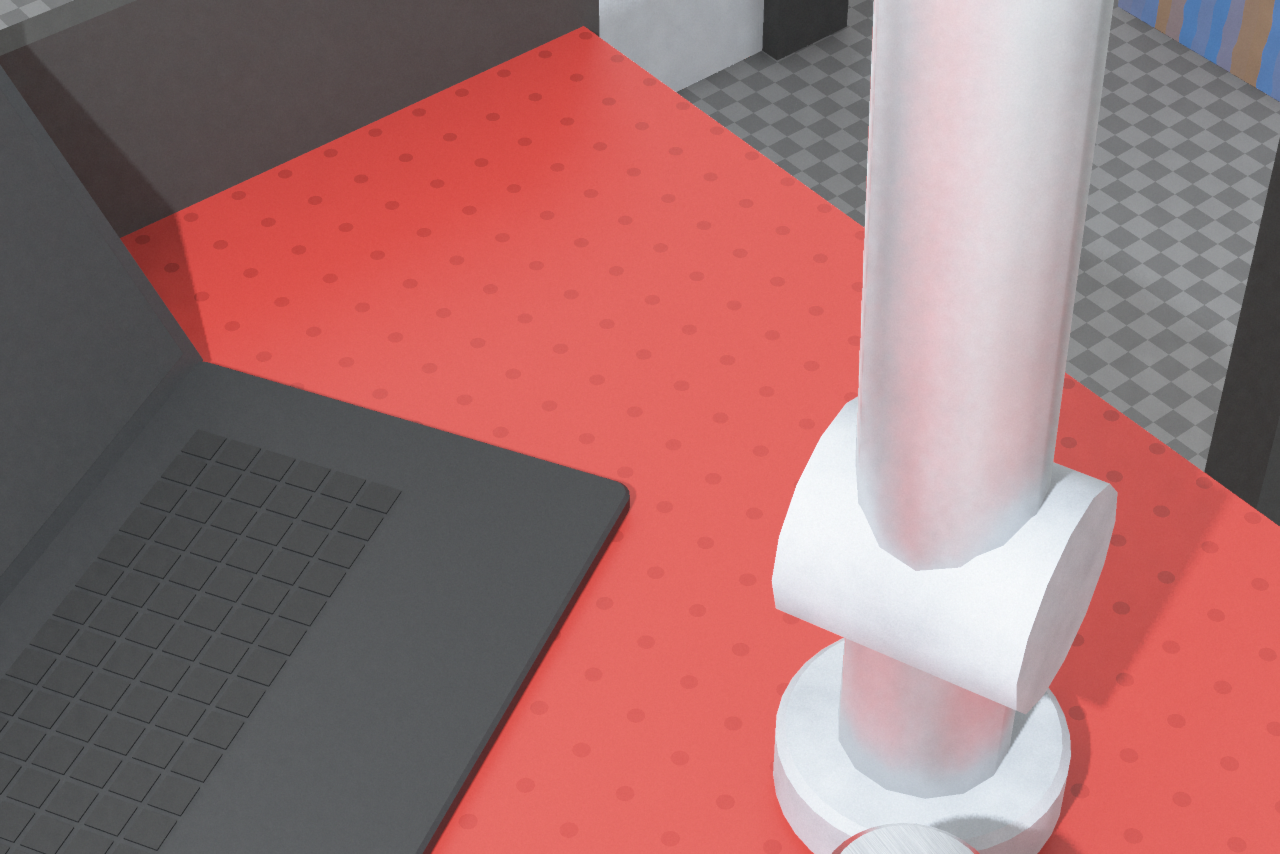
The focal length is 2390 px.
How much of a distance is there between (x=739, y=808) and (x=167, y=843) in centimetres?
24.0

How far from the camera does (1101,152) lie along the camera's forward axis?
2870 millimetres

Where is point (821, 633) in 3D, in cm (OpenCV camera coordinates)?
(8.3, 9.4, 108.5)

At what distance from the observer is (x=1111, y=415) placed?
46.79 inches

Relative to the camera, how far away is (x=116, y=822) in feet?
3.262

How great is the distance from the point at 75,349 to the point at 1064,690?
48.9cm

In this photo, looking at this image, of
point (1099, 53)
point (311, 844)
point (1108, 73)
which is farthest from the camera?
point (1108, 73)

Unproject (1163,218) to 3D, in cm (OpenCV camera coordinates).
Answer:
(61.0, -24.3, 277.8)

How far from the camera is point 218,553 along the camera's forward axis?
3.625 feet

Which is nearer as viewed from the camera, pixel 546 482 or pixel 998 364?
pixel 998 364

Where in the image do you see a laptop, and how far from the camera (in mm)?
(241,573), 1097 mm

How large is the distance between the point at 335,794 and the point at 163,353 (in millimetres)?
282

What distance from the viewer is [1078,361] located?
2.600m

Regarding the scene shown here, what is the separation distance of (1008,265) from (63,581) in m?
0.519

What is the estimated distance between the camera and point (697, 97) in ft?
9.689

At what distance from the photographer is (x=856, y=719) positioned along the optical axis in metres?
0.967

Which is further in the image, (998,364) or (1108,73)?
(1108,73)

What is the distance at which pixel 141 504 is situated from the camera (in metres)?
1.129
